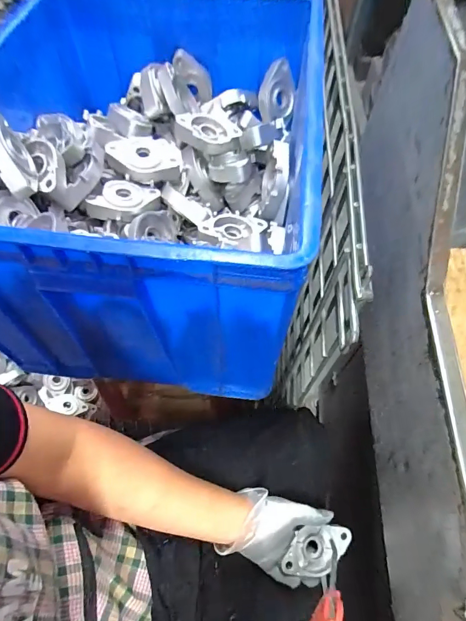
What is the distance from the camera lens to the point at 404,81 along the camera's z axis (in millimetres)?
447

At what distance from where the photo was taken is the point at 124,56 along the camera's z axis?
704 millimetres

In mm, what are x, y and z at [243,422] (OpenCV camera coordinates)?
(15, 168, 480)

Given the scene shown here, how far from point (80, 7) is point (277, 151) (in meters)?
0.37

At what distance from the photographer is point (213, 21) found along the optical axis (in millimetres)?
662

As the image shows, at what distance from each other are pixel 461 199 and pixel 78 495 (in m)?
0.70

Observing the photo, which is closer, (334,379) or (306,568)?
(306,568)

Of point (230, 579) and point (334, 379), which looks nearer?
point (230, 579)

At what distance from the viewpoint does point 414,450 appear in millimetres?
308

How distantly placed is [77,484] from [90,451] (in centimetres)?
3.3

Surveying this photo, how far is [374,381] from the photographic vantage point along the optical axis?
1.351 feet

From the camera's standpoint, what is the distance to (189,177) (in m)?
0.61

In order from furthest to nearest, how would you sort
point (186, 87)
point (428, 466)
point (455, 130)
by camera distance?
point (186, 87)
point (455, 130)
point (428, 466)

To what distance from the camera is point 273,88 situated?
0.68 metres

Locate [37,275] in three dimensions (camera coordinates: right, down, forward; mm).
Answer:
(-177, -21, 338)

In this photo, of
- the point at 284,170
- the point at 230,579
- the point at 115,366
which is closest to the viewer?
the point at 230,579

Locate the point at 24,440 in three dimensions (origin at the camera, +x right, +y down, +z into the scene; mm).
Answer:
(-173, 114, 282)

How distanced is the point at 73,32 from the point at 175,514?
0.74m

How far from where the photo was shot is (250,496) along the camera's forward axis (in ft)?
1.32

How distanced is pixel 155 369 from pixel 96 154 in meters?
0.29

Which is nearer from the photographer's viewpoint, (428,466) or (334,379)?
(428,466)

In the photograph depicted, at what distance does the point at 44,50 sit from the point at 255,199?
1.407 ft

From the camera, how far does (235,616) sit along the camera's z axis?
1.249ft
